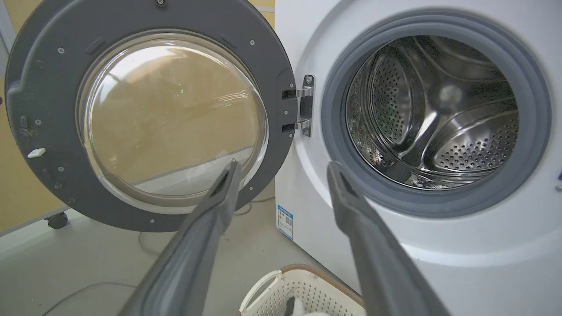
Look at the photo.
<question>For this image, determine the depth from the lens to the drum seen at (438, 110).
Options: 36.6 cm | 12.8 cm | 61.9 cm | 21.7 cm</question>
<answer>61.9 cm</answer>
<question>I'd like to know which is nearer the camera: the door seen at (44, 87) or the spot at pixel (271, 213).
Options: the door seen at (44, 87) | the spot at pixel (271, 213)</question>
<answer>the door seen at (44, 87)</answer>
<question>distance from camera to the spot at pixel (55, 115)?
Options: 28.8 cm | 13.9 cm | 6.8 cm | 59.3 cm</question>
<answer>28.8 cm</answer>
